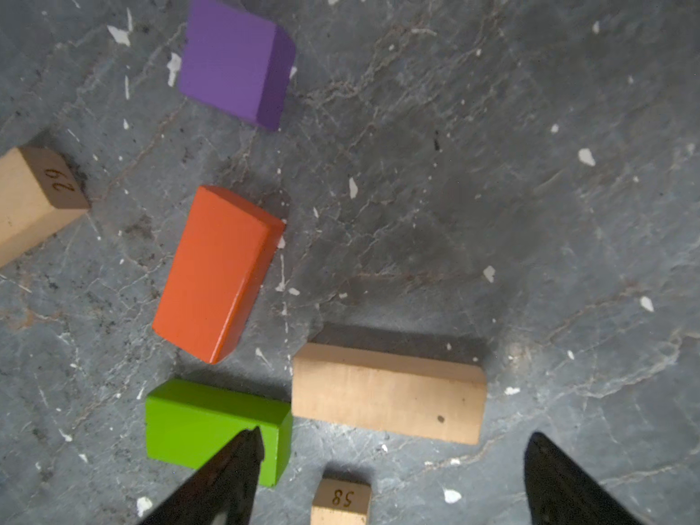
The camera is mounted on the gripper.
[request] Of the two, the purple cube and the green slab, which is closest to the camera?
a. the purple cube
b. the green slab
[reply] a
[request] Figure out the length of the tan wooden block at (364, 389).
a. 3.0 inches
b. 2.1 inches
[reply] a
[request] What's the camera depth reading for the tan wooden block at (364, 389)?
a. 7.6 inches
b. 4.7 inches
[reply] b
